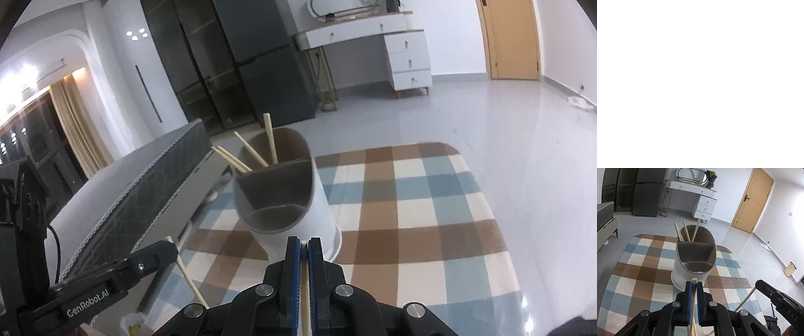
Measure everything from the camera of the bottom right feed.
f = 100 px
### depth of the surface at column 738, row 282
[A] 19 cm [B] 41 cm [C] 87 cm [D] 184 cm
[B]

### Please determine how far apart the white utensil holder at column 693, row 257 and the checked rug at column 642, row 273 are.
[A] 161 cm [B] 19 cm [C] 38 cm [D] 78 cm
[B]

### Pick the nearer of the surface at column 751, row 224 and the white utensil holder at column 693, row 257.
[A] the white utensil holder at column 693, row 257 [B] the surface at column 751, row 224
[A]

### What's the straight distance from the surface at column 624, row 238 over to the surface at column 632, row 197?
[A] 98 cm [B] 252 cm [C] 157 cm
[A]

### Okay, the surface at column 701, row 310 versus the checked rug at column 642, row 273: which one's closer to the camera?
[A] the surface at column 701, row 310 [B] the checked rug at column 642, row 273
[A]

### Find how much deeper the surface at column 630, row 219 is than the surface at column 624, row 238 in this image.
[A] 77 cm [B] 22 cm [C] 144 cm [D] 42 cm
[D]

